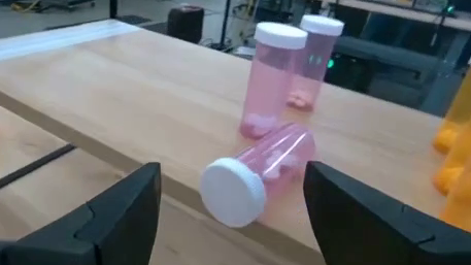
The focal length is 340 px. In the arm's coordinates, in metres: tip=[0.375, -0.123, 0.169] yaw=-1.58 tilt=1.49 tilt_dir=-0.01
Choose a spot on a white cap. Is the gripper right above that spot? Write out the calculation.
White cap: pixel (233, 194)
Spot straight below the gripper: (224, 246)
Gap right in the picture ≈ 0.003 m
Gap up in the picture ≈ 0.015 m
Picture right, in the arm's axes = (cos(yaw), sin(yaw)) = (cos(-1.58), sin(-1.58)) = (-0.009, -1.000)
Picture up, in the arm's axes = (-sin(yaw), cos(yaw)) = (1.000, -0.009)
Move = gap right × picture right + gap up × picture up = 0.003 × (-0.009, -1.000) + 0.015 × (1.000, -0.009) = (0.015, -0.003) m
Target = tip + move = (0.375, -0.123) + (0.015, -0.003) = (0.390, -0.126) m
Length of the move = √(0.015² + (-0.003)²) = 0.015 m
Lined up (within 0.02 m)? 0.015 < 0.02, so yes
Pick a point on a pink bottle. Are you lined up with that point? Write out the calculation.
Pink bottle: pixel (278, 38)
Spot straight below the gripper: (224, 246)
Gap right in the picture ≈ 0.027 m
Gap up in the picture ≈ 0.087 m
Picture right, in the arm's axes = (cos(yaw), sin(yaw)) = (cos(-1.58), sin(-1.58)) = (-0.009, -1.000)
Picture up, in the arm's axes = (-sin(yaw), cos(yaw)) = (1.000, -0.009)
Move = gap right × picture right + gap up × picture up = 0.027 × (-0.009, -1.000) + 0.087 × (1.000, -0.009) = (0.087, -0.028) m
Target = tip + move = (0.375, -0.123) + (0.087, -0.028) = (0.462, -0.151) m
Length of the move = √(0.087² + (-0.028)²) = 0.091 m
Lined up (within 0.02 m)? 0.091 ≥ 0.02, so no
